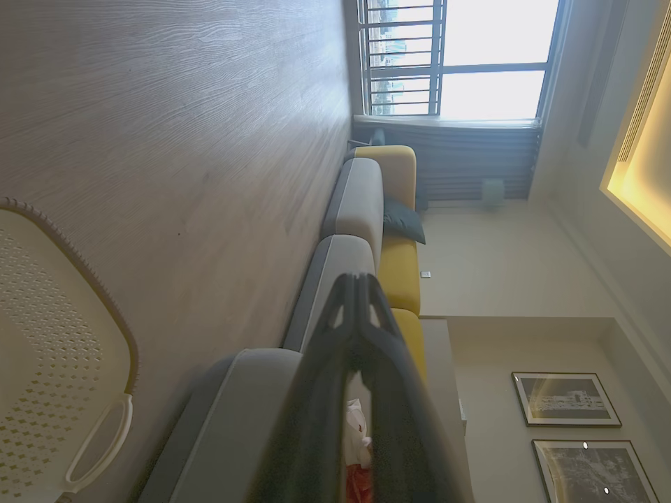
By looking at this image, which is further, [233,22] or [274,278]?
[274,278]

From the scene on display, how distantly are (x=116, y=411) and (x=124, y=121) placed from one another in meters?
0.501

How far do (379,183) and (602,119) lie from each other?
8.326 feet

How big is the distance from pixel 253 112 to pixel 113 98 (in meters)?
0.632

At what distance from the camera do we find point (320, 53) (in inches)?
86.80

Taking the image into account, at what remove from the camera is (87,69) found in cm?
57.2

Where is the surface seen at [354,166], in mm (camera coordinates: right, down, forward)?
(155, -703, 2783)

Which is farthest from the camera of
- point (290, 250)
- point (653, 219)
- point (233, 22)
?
point (653, 219)

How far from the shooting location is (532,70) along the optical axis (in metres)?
3.678

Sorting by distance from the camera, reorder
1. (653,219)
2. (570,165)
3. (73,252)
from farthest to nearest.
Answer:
(570,165), (653,219), (73,252)

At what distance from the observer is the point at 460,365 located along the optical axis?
2.653 meters

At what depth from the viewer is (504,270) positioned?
302.1cm

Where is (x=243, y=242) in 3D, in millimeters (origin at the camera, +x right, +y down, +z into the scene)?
(-297, -29, 1131)

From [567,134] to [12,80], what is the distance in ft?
14.761

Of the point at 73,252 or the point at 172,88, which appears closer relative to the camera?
the point at 73,252

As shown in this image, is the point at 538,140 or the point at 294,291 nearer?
the point at 294,291

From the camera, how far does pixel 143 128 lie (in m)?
0.698

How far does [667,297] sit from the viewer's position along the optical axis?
2.339m

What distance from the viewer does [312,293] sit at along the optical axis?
1.589 meters

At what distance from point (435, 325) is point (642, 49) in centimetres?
302.1

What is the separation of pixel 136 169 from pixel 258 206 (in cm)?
56.8

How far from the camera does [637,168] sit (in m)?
2.876

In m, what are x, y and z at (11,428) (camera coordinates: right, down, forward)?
(-0.390, 0.214, 0.427)
